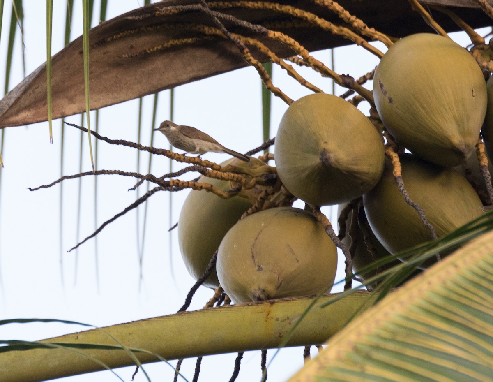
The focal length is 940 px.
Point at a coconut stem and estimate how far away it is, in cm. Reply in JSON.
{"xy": [402, 189], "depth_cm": 140.1}
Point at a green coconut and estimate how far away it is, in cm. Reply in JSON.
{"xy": [431, 97], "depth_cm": 143.3}
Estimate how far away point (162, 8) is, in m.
1.549
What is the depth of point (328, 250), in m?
1.454
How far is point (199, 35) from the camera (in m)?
1.603
